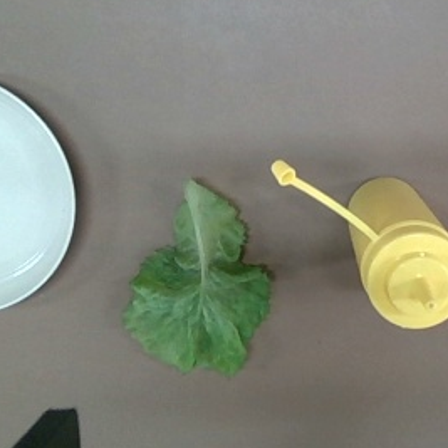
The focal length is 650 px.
> In a 1x2 grid whose cells are indexed by increasing x, which cell contains the yellow squeeze bottle at pixel column 413, row 269, column 0 or column 1?
column 1
> Reading the image from its right edge, does the yellow squeeze bottle at pixel column 413, row 269 come later than the leaf?
no
